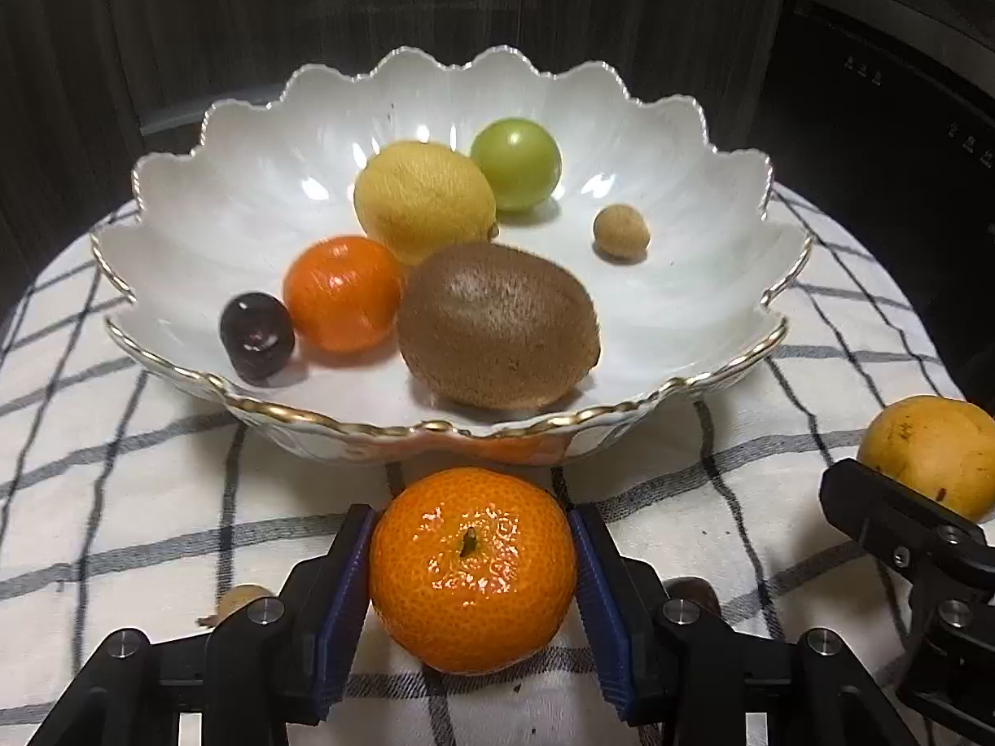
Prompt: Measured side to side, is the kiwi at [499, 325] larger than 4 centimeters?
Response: yes

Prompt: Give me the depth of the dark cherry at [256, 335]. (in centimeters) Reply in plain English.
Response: The camera is separated from the dark cherry at [256, 335] by 15 centimeters.

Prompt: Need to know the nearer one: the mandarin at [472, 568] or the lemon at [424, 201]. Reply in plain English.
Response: Looking at the mandarin at [472, 568] and the lemon at [424, 201], what sits nearer the lens is the mandarin.

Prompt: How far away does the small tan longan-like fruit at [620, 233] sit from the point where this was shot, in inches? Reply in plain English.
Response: Looking through the camera, the small tan longan-like fruit at [620, 233] is about 9 inches away.

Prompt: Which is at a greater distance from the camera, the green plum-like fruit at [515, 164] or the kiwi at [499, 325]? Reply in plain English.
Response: Out of the green plum-like fruit at [515, 164] and the kiwi at [499, 325], the one further from the camera is the green plum-like fruit.

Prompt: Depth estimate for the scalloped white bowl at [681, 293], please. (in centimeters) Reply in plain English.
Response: The scalloped white bowl at [681, 293] is at a depth of 20 centimeters.

